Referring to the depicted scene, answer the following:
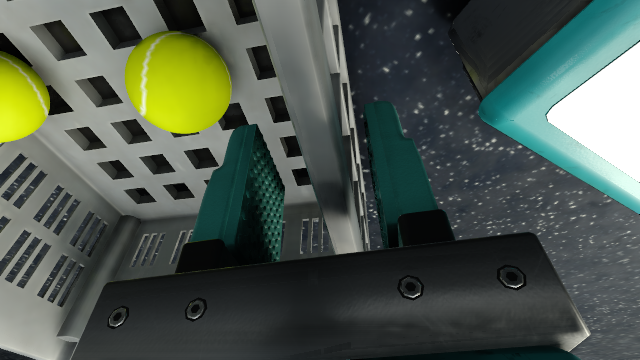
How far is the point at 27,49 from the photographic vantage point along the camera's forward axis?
0.238 meters

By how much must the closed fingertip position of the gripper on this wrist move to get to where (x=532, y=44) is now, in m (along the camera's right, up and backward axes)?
(0.095, 0.049, -0.013)

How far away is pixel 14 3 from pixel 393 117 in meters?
0.269

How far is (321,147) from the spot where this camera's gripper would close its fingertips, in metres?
0.040

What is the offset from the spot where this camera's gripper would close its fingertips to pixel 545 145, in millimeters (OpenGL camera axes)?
(112, 5, -29)

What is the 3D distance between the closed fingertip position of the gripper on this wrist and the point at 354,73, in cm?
17.7

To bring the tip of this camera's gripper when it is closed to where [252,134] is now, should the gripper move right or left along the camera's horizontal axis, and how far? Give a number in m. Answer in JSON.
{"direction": "left", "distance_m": 0.024}

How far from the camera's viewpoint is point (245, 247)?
90mm

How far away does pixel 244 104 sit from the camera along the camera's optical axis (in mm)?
269

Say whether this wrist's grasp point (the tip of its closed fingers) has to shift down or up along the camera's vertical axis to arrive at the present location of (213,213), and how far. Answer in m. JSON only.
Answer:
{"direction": "down", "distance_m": 0.021}

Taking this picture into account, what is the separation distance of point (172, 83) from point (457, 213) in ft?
1.241

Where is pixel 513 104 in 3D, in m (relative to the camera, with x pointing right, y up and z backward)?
(0.086, 0.034, -0.144)

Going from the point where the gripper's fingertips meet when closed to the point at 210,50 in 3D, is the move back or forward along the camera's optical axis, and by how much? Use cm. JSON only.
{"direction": "forward", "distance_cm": 7.4}

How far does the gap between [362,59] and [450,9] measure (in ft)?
0.244

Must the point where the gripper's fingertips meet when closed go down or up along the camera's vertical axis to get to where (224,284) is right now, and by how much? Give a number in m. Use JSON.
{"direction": "down", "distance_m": 0.034}

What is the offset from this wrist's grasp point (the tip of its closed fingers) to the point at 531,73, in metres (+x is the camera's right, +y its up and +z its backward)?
(0.090, 0.033, -0.006)

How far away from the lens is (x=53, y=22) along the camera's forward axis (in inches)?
9.25

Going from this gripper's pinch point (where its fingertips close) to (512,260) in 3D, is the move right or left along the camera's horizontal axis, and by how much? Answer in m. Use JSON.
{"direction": "right", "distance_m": 0.036}

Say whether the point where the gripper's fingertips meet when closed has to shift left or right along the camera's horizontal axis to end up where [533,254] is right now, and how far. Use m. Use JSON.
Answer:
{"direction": "right", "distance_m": 0.040}

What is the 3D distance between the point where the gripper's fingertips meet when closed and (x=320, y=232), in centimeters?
21.4
